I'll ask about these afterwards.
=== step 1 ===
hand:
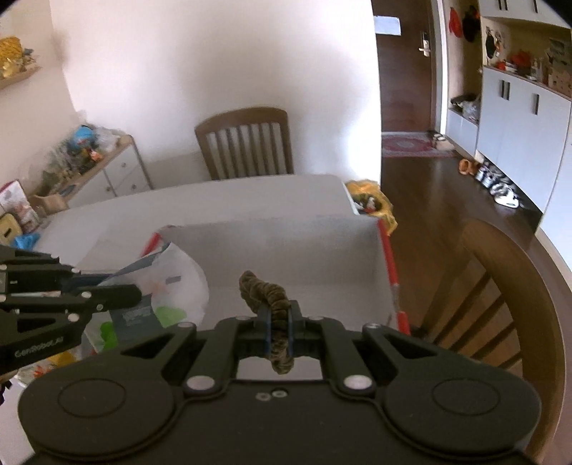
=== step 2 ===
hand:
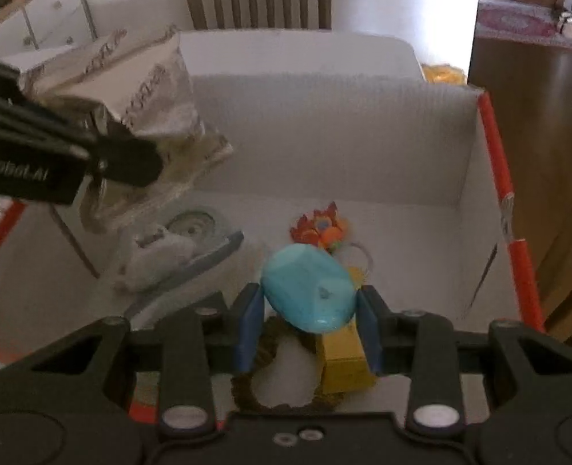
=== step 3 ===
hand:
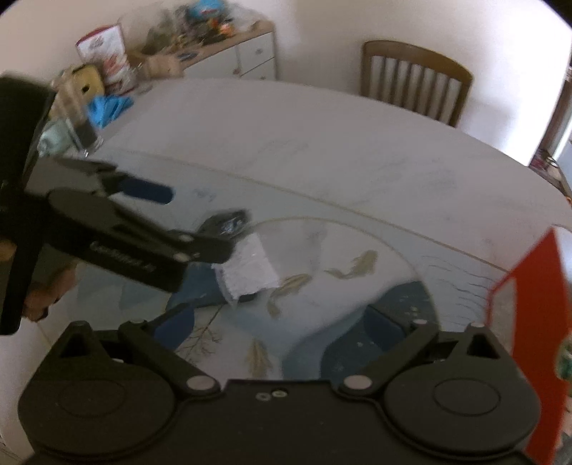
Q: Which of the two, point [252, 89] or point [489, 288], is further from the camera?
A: Point [252, 89]
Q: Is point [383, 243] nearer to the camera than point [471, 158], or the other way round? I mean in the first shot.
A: Point [383, 243]
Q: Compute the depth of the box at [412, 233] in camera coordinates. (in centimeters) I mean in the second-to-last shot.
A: Approximately 31.2 cm
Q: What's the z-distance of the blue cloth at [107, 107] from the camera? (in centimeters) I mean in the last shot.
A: Approximately 47.2 cm
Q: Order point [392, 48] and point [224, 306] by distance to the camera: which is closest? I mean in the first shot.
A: Point [224, 306]
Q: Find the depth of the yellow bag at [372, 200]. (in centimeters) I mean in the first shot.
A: Approximately 129.0 cm
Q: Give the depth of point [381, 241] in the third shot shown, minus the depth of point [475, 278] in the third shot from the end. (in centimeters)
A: -84.7 cm
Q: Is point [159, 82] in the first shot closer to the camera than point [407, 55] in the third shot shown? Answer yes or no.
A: No
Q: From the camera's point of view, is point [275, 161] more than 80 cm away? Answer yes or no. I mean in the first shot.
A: Yes
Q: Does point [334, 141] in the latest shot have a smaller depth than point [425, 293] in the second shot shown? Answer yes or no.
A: No
